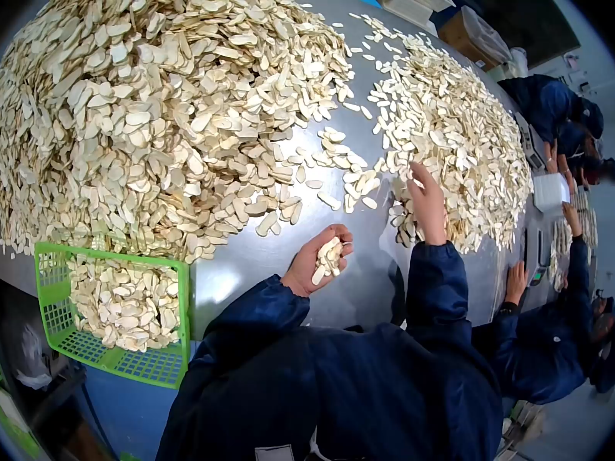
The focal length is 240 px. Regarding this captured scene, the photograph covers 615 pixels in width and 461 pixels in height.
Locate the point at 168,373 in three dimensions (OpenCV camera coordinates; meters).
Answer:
(-0.237, 0.241, 0.297)

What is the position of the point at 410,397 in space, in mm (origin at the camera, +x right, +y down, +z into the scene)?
(111, 173, 185)

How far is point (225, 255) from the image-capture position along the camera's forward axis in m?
0.397

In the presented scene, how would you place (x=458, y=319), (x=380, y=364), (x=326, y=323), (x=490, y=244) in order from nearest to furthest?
(x=380, y=364) → (x=458, y=319) → (x=326, y=323) → (x=490, y=244)

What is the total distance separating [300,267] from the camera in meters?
0.376

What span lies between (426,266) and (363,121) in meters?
0.336

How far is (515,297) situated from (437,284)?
551mm

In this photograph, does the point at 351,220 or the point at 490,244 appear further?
the point at 490,244

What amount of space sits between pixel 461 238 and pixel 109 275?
0.755 metres

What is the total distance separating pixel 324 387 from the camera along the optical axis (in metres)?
0.203

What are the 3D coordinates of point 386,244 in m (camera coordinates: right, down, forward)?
(0.164, 0.029, 0.473)

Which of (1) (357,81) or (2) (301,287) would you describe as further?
(1) (357,81)

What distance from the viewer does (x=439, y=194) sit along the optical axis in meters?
0.363

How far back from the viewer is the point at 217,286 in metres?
0.390

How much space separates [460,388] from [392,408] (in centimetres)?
7.2

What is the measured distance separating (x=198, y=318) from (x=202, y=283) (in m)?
0.066

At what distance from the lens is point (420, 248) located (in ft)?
1.253

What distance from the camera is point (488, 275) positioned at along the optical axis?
56.5 centimetres

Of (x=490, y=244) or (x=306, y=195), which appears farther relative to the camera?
(x=490, y=244)

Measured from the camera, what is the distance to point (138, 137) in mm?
218

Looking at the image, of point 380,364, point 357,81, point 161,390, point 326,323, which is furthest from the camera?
point 357,81

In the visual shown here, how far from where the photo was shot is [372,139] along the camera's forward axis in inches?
18.96

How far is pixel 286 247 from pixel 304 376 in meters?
0.240
